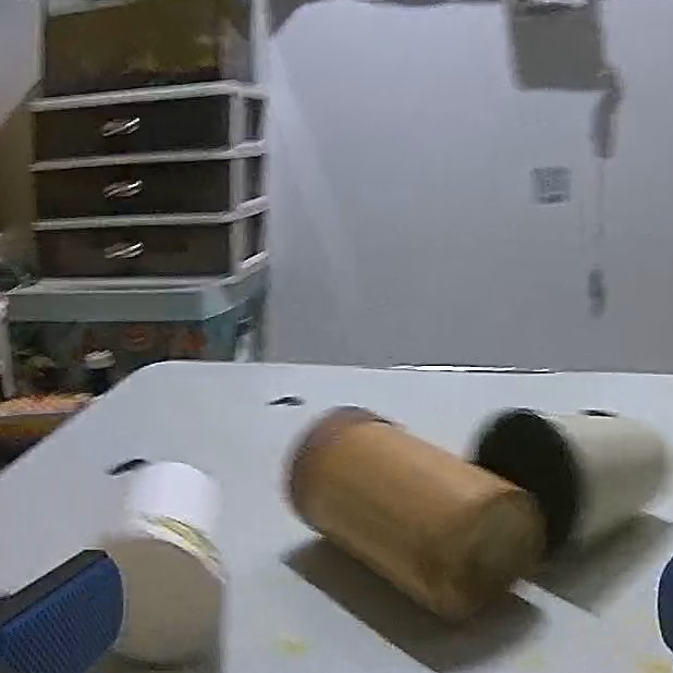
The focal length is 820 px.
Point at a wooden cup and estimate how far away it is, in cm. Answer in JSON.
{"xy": [419, 515], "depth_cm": 35.1}
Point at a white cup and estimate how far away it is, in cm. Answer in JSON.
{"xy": [164, 554], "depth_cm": 31.3}
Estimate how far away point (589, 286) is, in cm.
129.6
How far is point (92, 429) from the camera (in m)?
0.604
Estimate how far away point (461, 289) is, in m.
1.326
